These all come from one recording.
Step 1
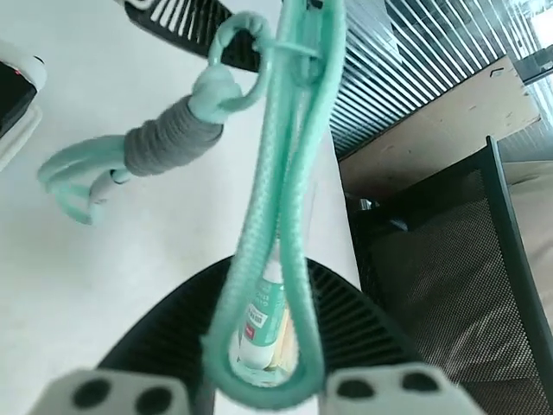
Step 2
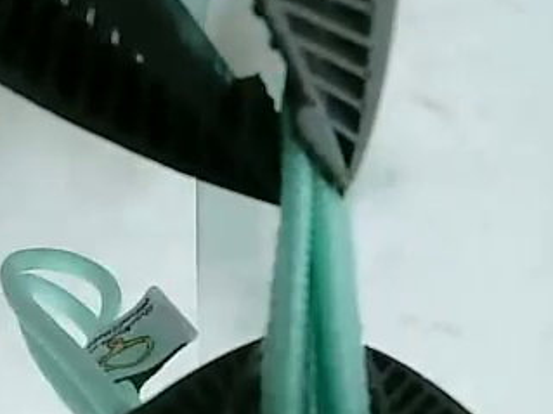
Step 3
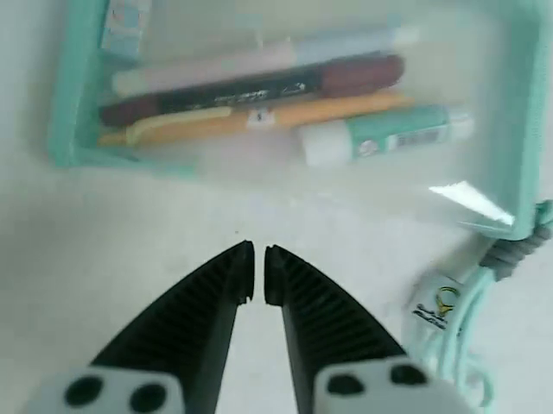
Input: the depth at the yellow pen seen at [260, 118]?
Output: 18.9 cm.
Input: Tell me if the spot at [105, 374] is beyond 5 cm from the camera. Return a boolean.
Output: True
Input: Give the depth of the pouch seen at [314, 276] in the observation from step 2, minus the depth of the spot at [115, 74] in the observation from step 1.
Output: -30.0 cm.
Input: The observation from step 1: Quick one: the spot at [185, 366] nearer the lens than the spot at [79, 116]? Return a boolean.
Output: True
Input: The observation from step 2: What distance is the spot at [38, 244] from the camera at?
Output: 28.4 cm.
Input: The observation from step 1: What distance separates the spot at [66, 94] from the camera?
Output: 36.1 cm.
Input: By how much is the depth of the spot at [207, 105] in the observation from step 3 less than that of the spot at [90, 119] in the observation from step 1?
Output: 18.8 cm.
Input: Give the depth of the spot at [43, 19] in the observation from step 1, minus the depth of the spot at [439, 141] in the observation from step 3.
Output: 16.6 cm.
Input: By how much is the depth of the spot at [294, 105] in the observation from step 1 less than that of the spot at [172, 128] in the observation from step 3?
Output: 7.1 cm.
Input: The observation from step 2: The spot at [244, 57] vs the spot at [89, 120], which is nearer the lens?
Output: The spot at [89, 120].
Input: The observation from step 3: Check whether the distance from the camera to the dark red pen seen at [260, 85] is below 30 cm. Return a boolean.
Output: True
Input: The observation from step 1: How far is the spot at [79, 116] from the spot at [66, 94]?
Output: 2.2 cm.
